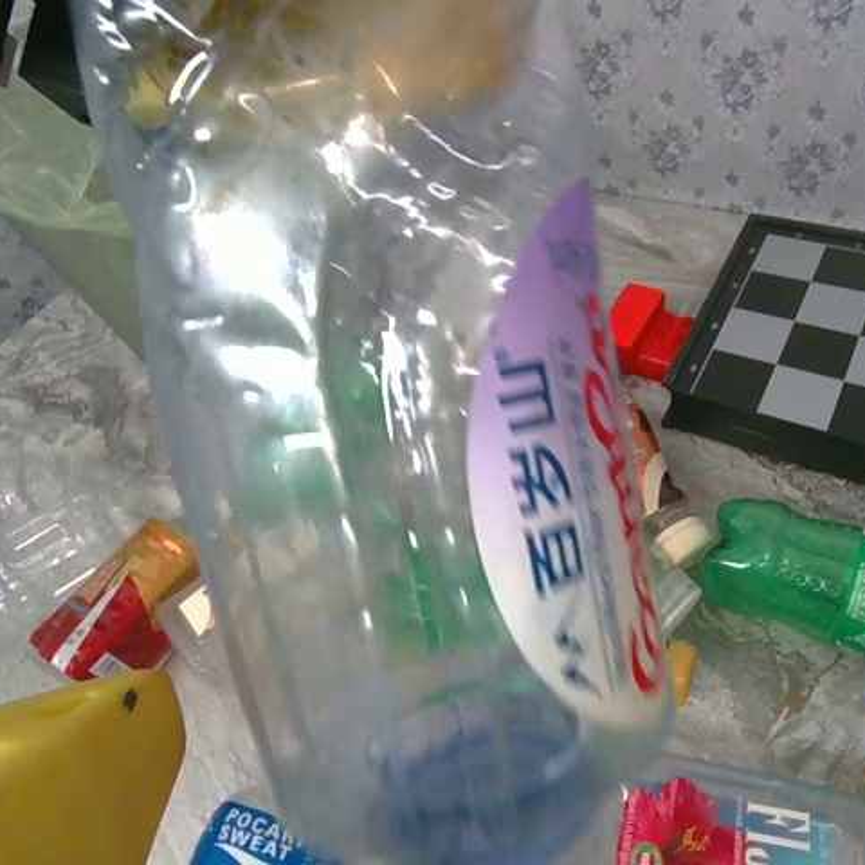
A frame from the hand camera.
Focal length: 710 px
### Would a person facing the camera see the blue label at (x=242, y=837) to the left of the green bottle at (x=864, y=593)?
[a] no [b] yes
[a]

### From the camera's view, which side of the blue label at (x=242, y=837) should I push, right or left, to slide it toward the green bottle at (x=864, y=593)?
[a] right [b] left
[b]

